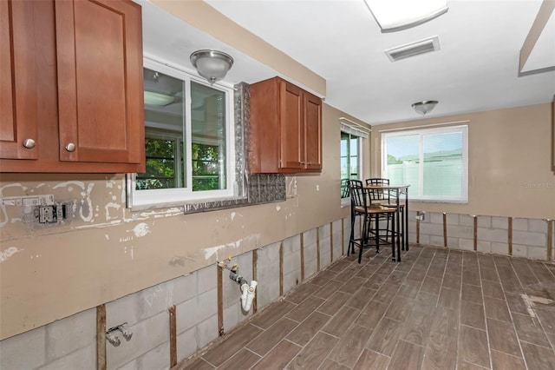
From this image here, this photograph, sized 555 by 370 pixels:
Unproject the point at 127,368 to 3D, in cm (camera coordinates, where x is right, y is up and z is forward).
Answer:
(-87, -106, 147)

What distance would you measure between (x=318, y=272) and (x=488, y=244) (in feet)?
9.12

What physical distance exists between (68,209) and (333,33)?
1.90 meters

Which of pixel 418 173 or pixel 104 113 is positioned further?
pixel 418 173

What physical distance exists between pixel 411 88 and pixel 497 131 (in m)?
2.05

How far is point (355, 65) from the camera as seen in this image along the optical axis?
2.29 metres

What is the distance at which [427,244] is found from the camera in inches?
172

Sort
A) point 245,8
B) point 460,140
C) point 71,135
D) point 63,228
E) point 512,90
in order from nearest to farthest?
point 71,135 → point 63,228 → point 245,8 → point 512,90 → point 460,140

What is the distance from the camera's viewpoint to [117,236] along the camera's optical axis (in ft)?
4.62

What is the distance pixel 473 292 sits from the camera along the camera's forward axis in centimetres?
267

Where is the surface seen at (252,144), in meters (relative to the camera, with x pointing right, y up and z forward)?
(-0.22, 0.36, 2.27)

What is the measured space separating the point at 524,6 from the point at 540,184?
3.19 meters

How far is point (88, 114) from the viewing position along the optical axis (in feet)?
3.34

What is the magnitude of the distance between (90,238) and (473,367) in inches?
95.1

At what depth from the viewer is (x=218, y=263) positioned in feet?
6.47

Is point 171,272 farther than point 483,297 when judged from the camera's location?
No

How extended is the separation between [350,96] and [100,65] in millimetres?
2752

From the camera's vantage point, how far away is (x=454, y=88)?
2889mm

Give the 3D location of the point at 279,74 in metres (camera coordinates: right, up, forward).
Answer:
(0.02, 0.89, 2.05)

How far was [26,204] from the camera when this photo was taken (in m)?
1.12

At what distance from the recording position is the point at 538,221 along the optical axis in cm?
356

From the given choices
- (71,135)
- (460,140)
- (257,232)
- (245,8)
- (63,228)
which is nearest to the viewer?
(71,135)

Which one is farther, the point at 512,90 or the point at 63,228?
the point at 512,90
